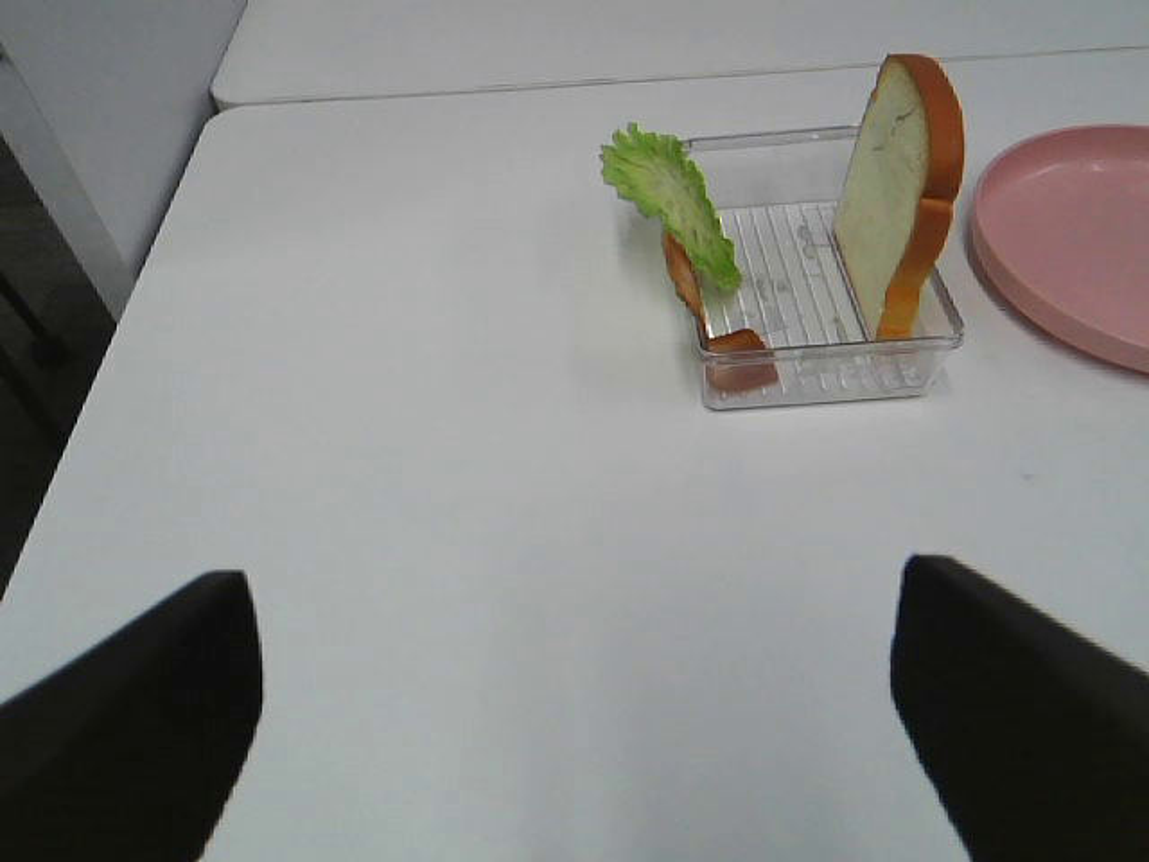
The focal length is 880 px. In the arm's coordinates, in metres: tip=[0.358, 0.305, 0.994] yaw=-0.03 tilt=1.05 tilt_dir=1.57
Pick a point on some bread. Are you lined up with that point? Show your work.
Bread: pixel (903, 178)
Going straight down, the gripper lands: below the image
Gap right in the image ≈ 0.164 m
Gap up in the image ≈ 0.315 m
Image right, in the arm's axes = (cos(yaw), sin(yaw)) = (cos(-0.03), sin(-0.03)) = (1.000, -0.030)
Image up, in the arm's axes = (-sin(yaw), cos(yaw)) = (0.030, 1.000)
Move = gap right × image right + gap up × image up = 0.164 × (1.000, -0.030) + 0.315 × (0.030, 1.000) = (0.173, 0.310) m
Goal = tip + move = (0.358, 0.305) + (0.173, 0.310) = (0.531, 0.615) m
Distance to move = √(0.173² + 0.310²) = 0.355 m
Lined up (within 0.02 m)? 0.355 ≥ 0.02, so no
